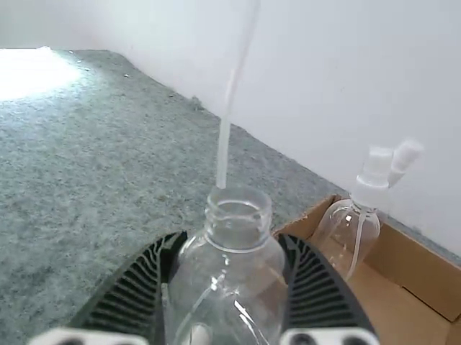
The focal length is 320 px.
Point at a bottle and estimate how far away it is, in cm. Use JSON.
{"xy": [227, 285], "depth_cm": 10.6}
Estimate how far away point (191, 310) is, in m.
0.11
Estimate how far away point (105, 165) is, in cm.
37.1
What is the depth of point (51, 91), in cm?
48.5
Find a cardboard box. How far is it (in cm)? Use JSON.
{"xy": [407, 287], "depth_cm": 33.7}
